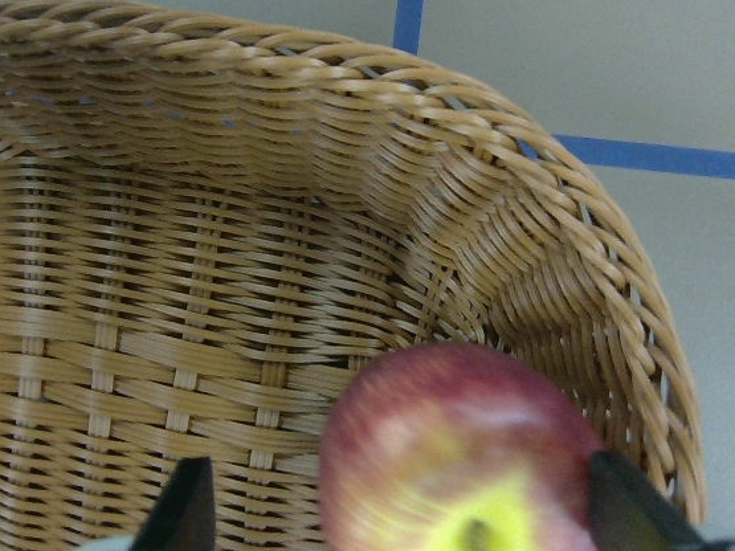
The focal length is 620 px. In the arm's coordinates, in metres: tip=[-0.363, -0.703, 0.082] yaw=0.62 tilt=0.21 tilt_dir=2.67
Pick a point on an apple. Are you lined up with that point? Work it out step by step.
Apple: at (456, 452)
Spot straight below the gripper: (397, 462)
Error right in the picture ≈ 0.015 m
Error up in the picture ≈ 0.003 m
Picture right, in the arm's axes = (cos(yaw), sin(yaw)) = (cos(0.62), sin(0.62)) = (0.814, 0.581)
Picture up, in the arm's axes = (-sin(yaw), cos(yaw)) = (-0.581, 0.814)
Move = error right × picture right + error up × picture up = 0.015 × (0.814, 0.581) + 0.003 × (-0.581, 0.814) = (0.010, 0.011) m
Goal = tip + move = (-0.363, -0.703) + (0.010, 0.011) = (-0.353, -0.692) m
Length of the move = √(0.010² + 0.011²) = 0.015 m
Lined up (within 0.02 m)? 0.015 < 0.02, so yes
